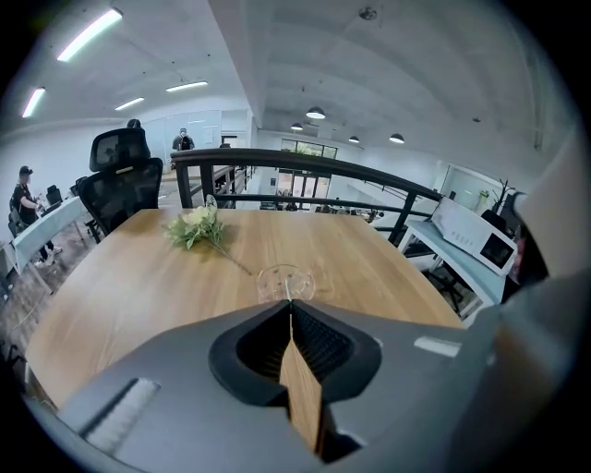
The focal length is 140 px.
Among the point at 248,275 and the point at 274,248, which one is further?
the point at 274,248

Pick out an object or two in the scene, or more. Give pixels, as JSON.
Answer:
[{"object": "spoon", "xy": [289, 291]}, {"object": "table", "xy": [111, 287]}]

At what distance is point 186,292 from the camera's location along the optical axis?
24.8cm

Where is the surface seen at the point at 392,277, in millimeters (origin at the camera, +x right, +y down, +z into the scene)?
(302, 130, 367)

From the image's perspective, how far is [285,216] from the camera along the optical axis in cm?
62.2

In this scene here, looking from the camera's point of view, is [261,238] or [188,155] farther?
[188,155]

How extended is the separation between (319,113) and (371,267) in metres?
4.360

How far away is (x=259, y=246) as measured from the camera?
41.9 cm

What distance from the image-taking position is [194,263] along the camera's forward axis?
0.318m

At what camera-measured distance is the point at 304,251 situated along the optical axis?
0.427 meters

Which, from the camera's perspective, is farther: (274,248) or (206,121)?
(206,121)

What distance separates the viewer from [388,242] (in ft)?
1.805

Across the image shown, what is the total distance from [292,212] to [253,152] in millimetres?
339

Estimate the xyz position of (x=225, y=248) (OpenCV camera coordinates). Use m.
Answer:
(-0.204, 0.038, 0.390)

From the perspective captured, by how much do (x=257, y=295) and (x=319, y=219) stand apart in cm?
46.7

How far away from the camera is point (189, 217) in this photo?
1.200 feet

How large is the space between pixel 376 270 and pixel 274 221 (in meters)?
0.416

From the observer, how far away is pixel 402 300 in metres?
0.293
